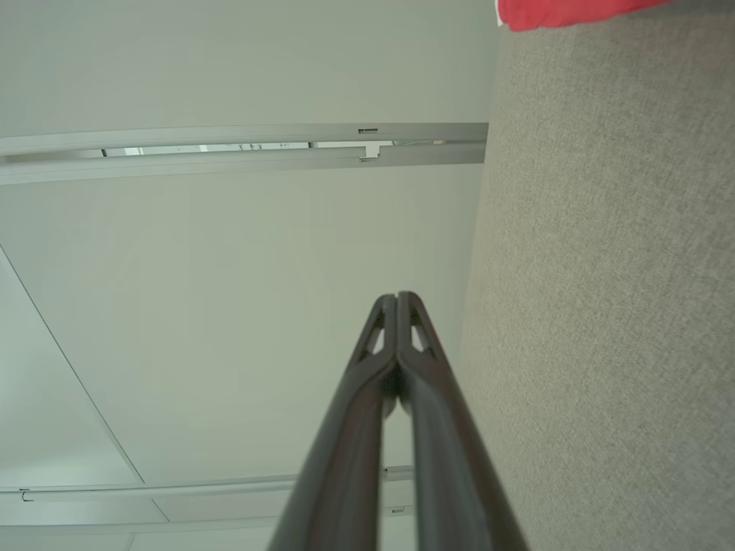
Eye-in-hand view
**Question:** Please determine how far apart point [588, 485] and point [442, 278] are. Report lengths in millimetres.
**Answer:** Approximately 646 millimetres.

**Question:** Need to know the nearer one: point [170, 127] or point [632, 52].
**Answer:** Point [632, 52].

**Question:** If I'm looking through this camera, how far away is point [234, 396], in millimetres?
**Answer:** Approximately 1039 millimetres.

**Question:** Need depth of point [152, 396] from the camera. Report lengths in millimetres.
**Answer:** Approximately 1039 millimetres.

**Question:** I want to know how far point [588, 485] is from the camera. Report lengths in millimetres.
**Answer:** Approximately 215 millimetres.

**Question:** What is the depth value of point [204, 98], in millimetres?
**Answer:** Approximately 656 millimetres.

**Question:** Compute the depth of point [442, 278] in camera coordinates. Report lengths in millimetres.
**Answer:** Approximately 849 millimetres.

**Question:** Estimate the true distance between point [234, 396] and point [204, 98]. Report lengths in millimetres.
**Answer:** Approximately 745 millimetres.

